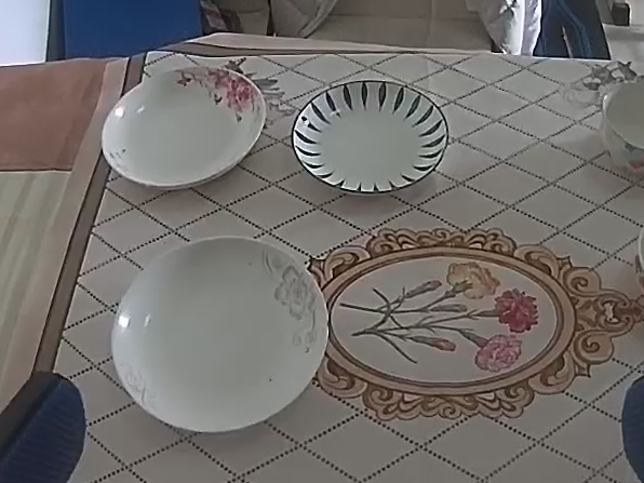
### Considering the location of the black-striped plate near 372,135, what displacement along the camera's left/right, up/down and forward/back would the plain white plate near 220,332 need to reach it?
right: 154 millimeters, then up: 205 millimeters, then forward: 168 millimeters

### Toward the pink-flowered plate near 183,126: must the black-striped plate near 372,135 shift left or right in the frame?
left

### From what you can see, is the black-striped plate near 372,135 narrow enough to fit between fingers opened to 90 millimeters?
no

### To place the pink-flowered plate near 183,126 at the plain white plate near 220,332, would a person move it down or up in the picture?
down

